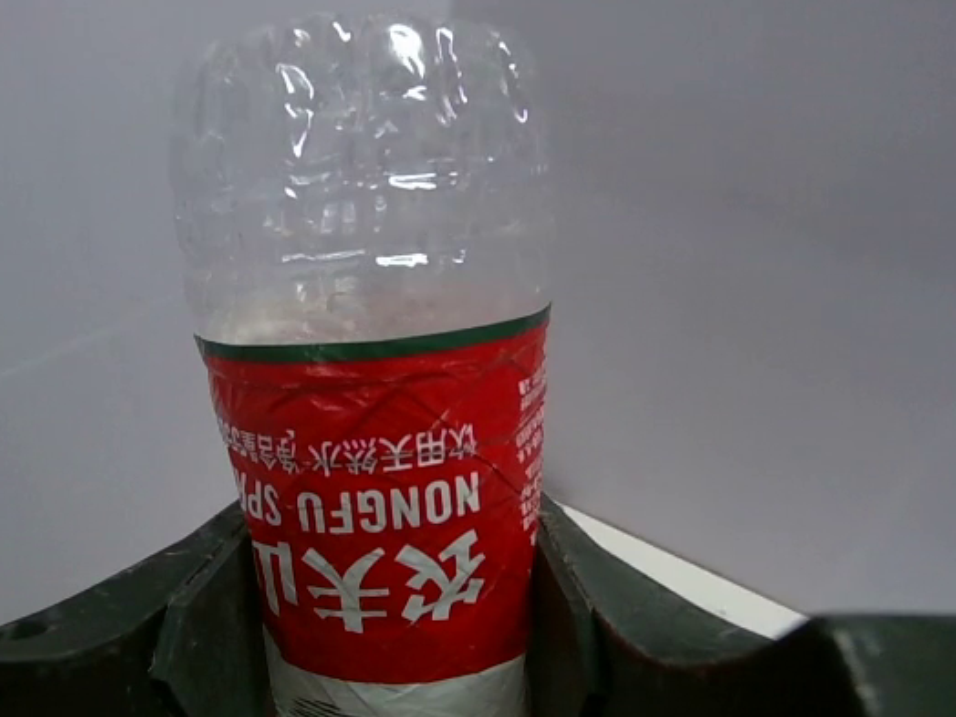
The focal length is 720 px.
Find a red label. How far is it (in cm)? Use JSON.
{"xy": [387, 460], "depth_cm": 9.2}
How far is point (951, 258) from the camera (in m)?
0.40
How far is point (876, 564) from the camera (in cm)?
53.0
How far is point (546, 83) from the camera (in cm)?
45.9
